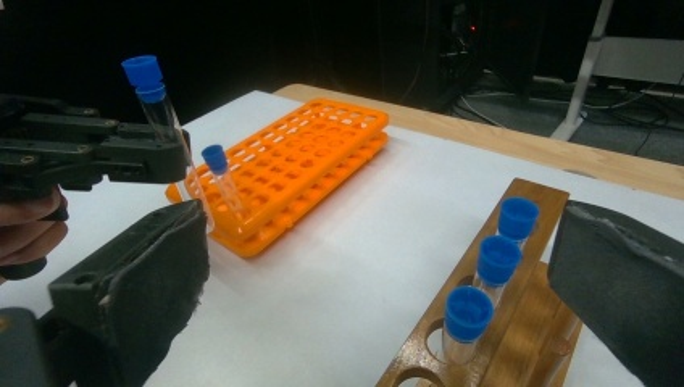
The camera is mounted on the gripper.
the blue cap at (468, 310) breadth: 2 cm
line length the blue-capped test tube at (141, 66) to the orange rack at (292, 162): 22 cm
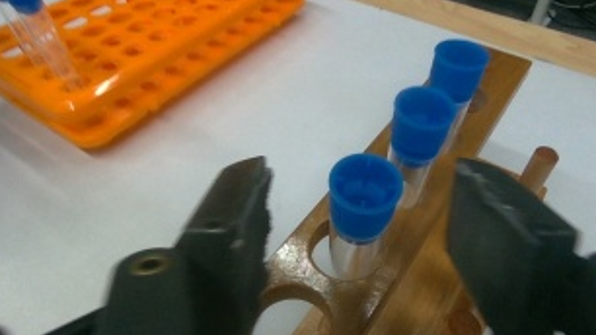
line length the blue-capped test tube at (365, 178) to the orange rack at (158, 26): 25 cm
